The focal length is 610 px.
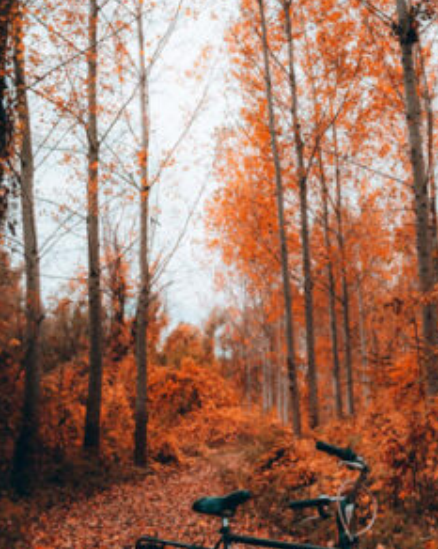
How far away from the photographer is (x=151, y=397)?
55.2ft

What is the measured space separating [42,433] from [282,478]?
3.80 metres

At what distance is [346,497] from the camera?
9.15ft

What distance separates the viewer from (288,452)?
9.27 meters

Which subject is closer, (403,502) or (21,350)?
(403,502)

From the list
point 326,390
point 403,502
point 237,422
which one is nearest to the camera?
point 403,502

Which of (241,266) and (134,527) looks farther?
(241,266)

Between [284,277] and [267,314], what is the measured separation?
37.4 ft

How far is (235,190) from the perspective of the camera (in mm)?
16886

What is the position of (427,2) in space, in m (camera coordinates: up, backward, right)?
(3.65, -7.93, 2.81)

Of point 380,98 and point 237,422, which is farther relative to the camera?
point 237,422

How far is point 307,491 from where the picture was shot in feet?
25.3

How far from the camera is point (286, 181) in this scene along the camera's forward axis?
1588 centimetres

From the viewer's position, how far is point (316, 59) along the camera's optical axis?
13557 mm

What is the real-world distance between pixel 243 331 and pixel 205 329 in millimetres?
3056

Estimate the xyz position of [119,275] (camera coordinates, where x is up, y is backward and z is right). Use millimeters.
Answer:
(-23, -17864, -2822)

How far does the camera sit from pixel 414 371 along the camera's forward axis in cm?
739

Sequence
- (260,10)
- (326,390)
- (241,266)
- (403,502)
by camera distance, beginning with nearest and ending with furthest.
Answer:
(403,502)
(260,10)
(241,266)
(326,390)

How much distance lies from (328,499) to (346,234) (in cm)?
1602

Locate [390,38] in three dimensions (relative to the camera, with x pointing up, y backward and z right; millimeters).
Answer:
(5088, -12804, 3706)

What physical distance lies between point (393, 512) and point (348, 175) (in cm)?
1129

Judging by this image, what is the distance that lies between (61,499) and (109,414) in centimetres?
439

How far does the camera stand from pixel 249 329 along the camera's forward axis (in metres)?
28.7
